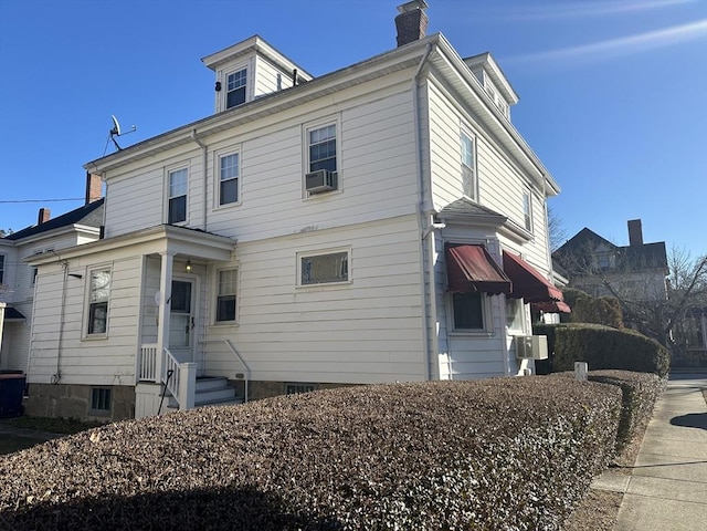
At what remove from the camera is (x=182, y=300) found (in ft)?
37.5

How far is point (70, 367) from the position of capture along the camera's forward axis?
1183cm

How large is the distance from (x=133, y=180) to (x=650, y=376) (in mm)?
14021

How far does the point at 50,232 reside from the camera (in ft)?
73.7

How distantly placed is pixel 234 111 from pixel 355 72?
11.2ft

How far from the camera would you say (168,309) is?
32.7ft

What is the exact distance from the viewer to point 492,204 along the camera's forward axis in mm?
12383

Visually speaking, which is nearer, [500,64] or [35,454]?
[35,454]

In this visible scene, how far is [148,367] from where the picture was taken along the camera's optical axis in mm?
10023

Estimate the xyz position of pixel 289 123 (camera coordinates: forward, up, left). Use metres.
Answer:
(11.07, 3.28, 1.47)

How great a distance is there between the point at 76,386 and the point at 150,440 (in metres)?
10.8

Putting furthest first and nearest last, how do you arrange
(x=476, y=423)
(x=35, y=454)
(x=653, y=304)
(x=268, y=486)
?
(x=653, y=304) → (x=476, y=423) → (x=35, y=454) → (x=268, y=486)

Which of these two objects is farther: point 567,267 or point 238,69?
point 567,267

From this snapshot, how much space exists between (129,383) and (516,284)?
8.58 metres

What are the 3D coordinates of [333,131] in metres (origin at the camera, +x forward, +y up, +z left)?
(10.51, 2.95, 0.45)

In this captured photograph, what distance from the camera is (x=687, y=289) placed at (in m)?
28.5

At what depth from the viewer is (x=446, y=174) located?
32.8 ft

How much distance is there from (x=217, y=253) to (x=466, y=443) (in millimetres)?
9243

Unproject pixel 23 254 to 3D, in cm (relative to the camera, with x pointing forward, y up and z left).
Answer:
(2461, 54, 1696)

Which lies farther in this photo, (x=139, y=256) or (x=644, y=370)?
(x=644, y=370)

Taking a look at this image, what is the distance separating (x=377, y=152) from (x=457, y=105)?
2.50 metres

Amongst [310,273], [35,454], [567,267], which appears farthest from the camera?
[567,267]

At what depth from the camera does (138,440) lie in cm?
261
